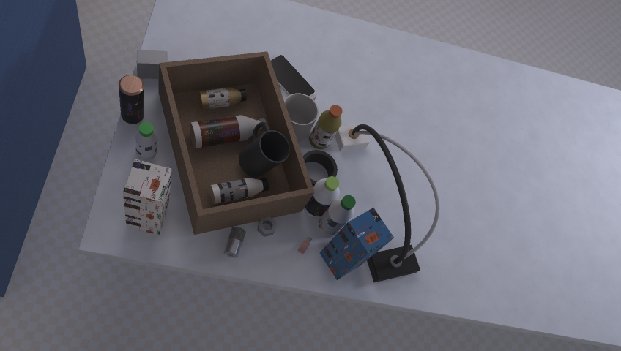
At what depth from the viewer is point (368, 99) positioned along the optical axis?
1.545 m

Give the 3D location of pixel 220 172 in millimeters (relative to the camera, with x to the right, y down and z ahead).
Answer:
(-212, -8, 1339)

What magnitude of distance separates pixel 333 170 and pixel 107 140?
0.953m

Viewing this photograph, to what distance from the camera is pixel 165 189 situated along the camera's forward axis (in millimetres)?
1096

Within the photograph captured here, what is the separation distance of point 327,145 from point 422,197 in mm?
278

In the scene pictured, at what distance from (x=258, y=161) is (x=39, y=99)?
29.10 inches

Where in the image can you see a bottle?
[146, 142]

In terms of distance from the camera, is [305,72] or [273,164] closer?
[273,164]

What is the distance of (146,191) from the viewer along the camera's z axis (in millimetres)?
1071

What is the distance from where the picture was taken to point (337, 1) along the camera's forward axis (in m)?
2.481

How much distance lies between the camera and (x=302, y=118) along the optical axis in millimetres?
1459

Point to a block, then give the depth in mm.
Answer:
[149,63], 1343 mm

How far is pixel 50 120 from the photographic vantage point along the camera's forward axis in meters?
1.745

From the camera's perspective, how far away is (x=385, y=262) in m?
1.321

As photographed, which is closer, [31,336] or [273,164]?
[273,164]

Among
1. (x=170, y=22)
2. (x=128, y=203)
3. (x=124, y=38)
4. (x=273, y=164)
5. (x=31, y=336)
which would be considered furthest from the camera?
(x=124, y=38)

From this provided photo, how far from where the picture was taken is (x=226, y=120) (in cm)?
133.3

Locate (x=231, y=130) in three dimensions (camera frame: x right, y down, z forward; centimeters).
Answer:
(-18.5, -10.6, 132.8)

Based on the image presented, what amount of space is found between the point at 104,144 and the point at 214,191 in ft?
2.759
